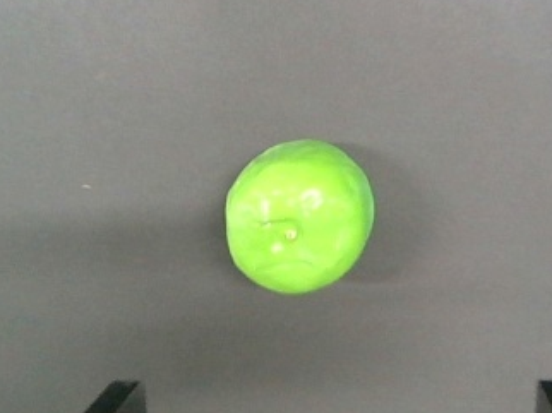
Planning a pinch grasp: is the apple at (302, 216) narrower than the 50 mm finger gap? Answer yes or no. no
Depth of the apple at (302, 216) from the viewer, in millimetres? 294
